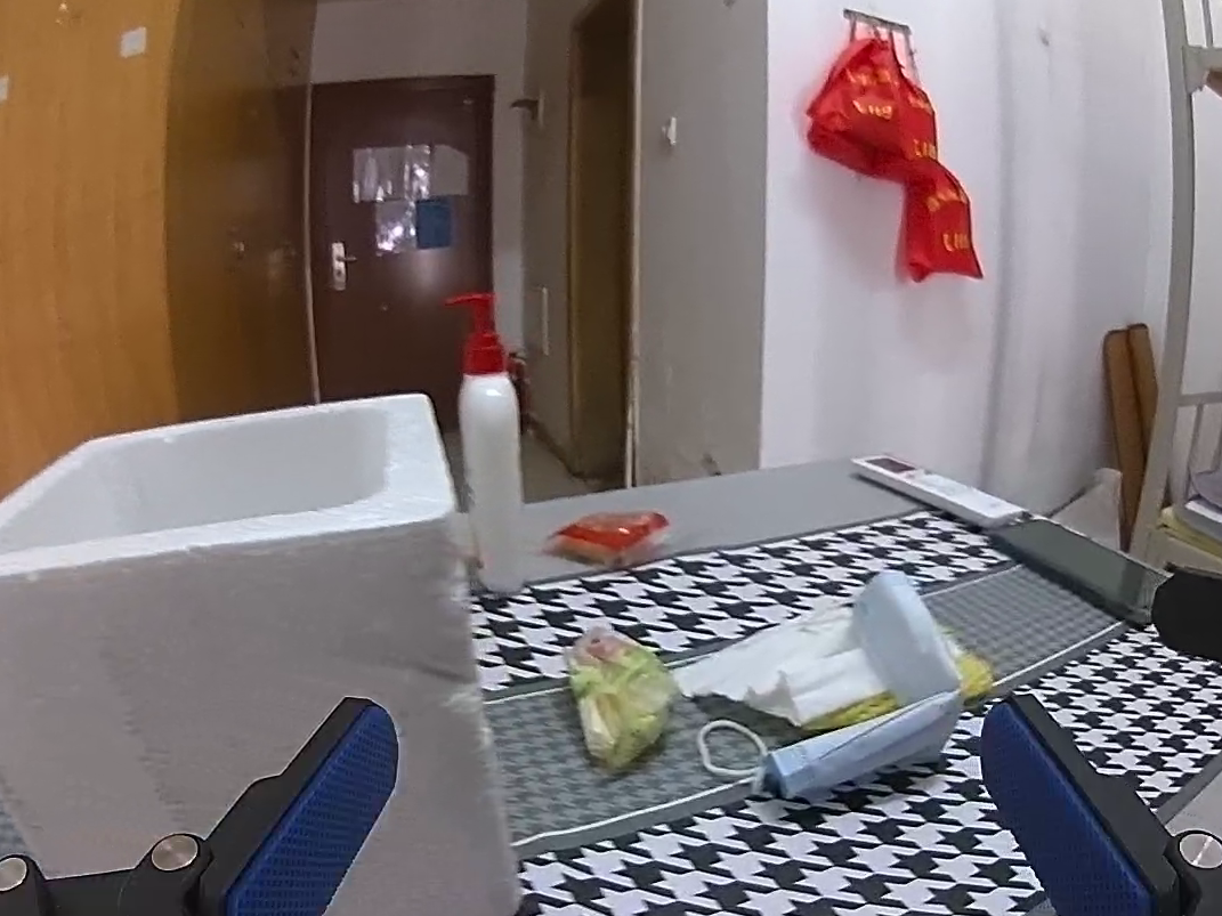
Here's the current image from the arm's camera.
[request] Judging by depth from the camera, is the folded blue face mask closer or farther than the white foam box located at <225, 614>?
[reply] Farther
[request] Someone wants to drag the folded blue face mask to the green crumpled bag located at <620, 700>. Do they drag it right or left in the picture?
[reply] Left
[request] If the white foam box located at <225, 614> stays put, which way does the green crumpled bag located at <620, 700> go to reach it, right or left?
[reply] Left
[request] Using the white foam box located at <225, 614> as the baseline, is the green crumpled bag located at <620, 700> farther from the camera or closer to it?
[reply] Farther
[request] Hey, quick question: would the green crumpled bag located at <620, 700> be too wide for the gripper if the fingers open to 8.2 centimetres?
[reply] No
